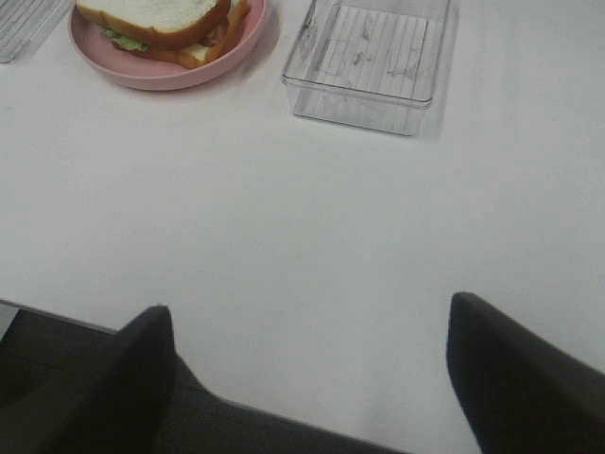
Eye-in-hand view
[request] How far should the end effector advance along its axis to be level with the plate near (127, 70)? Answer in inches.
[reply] 15.7
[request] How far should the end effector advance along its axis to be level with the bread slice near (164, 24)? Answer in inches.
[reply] 14.9
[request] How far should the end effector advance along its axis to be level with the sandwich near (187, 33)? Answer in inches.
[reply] 14.9
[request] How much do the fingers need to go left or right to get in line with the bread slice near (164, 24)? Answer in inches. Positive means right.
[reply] -4.8
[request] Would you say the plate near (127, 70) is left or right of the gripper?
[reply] left
